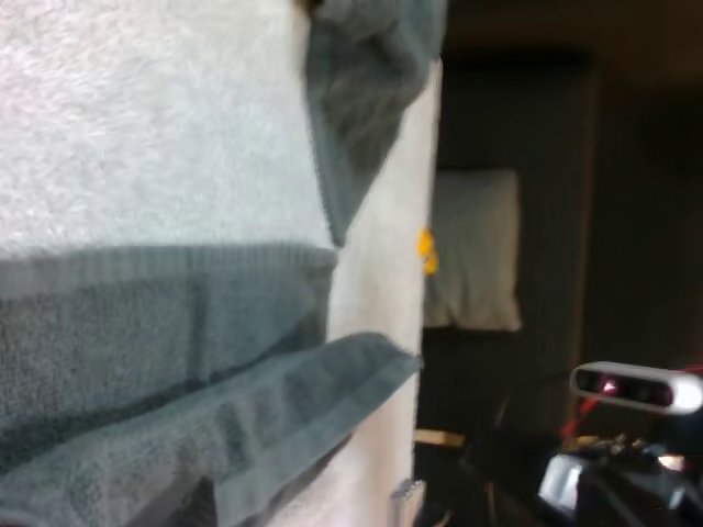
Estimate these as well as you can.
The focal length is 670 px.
Q1. Depth reading at the spot at 97,82?
Options: 62.4 cm | 31.5 cm | 22.4 cm | 44.4 cm
A1. 22.4 cm

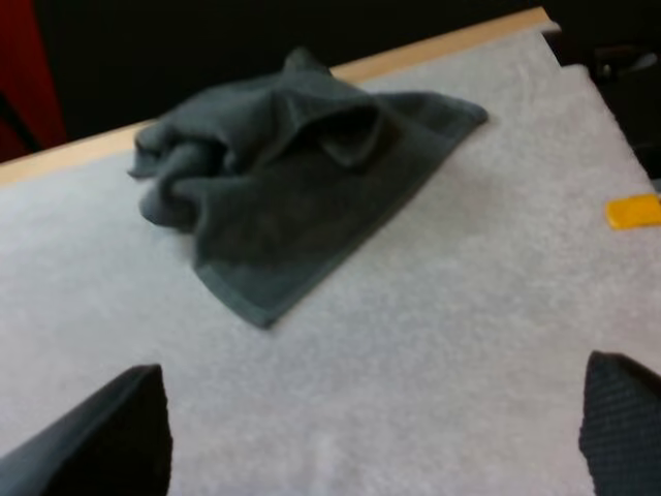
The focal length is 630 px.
Q2. Depth reading at the spot at 314,113?
Options: 117.5 cm | 257.2 cm | 53.6 cm | 563.3 cm
A2. 53.6 cm

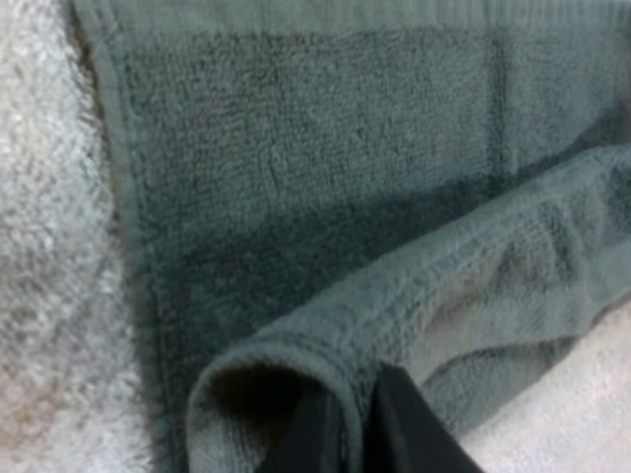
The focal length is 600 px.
Q3. Depth reading at the spot at 206,190?
Options: 22.1 cm | 10.6 cm
A3. 10.6 cm

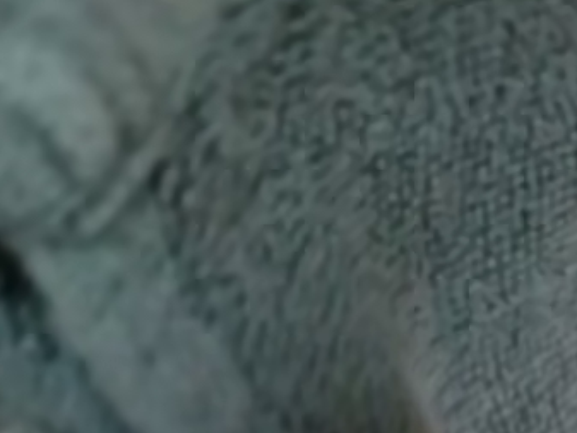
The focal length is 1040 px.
Q4. Depth reading at the spot at 444,211?
Options: 12.7 cm | 7.5 cm
A4. 12.7 cm

